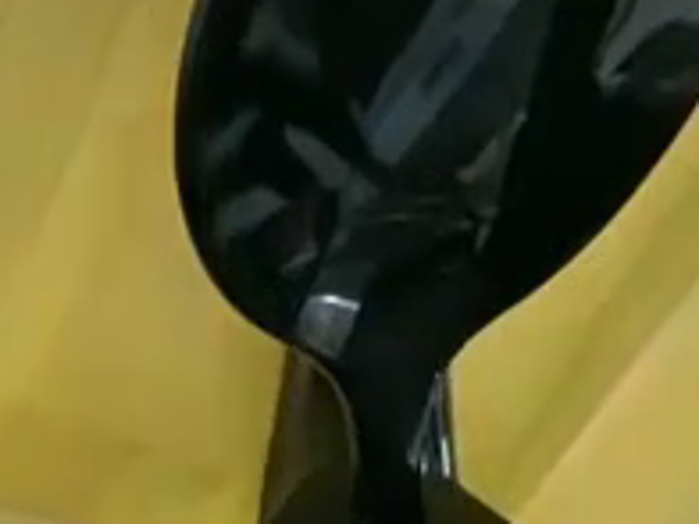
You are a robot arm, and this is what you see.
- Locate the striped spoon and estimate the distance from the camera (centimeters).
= Not found.
- At which pixel can you see the black spoon, and how far away, in centimeters?
= (479, 5), 7 cm
